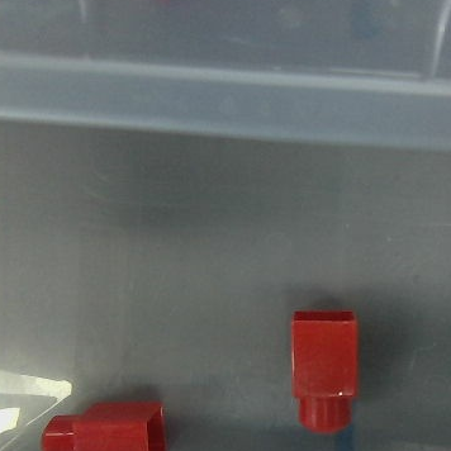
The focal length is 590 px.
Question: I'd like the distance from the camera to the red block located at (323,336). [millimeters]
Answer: 271 millimeters

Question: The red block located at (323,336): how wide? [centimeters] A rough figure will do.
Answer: 3 centimeters

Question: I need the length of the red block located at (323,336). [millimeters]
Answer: 59 millimeters

